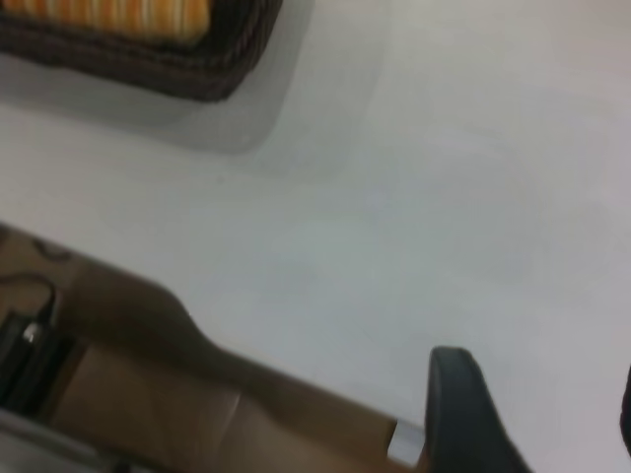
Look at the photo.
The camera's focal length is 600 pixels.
A straight line from the bread at column 118, row 15 to the basket at column 168, row 70 would be 104 millimeters long.
In the real scene, the spot at pixel column 47, row 275 and the spot at pixel column 71, row 76 are separated by 965 millimeters, point to point.
The spot at pixel column 303, row 361 lies at a distance from the spot at pixel column 205, row 431 of about 905 millimeters.
A straight line from the spot at pixel column 51, row 149 to the spot at pixel column 63, row 309 would be 944 millimeters long.
Of the pair the basket at column 168, row 70 and the bread at column 118, row 15, the one farther out is the bread.
From the lens, the spot at pixel column 47, row 275 is about 1328 millimeters away.
In camera coordinates, the spot at pixel column 51, row 149 has a depth of 451 millimeters.
